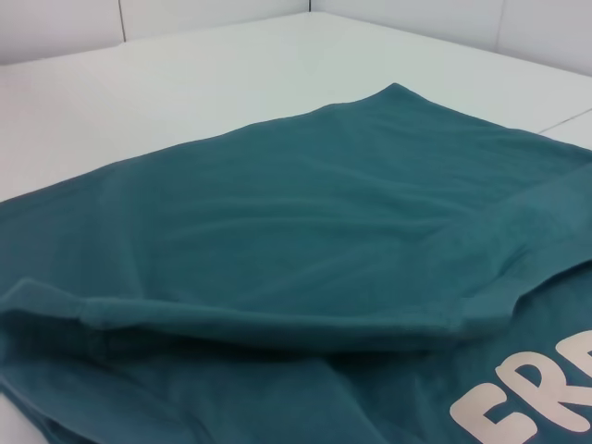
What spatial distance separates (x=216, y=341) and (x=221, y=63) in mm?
567

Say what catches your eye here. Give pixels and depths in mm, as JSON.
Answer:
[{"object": "lettering", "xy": [536, 397], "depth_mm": 277}, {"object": "shirt", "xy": [277, 212], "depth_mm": 431}]

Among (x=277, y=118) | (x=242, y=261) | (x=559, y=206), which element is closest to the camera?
(x=242, y=261)

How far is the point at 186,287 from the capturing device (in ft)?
1.152

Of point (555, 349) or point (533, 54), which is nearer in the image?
point (555, 349)

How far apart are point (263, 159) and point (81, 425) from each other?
0.304 metres

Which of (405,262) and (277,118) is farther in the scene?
(277,118)

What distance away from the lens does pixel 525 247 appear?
390mm

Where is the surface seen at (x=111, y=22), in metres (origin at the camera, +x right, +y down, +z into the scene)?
(-0.265, -0.302, 0.844)

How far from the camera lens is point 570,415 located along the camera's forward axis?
0.268 meters

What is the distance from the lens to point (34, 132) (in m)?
0.563

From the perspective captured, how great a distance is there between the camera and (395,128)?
57.2cm

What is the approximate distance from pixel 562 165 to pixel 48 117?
50.8 cm

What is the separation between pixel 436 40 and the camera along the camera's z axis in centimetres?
91.3

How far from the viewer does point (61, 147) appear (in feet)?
1.754

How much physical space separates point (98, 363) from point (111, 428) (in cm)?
4.8

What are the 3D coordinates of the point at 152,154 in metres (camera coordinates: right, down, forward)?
(-0.127, -0.065, 0.519)

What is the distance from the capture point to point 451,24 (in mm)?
894
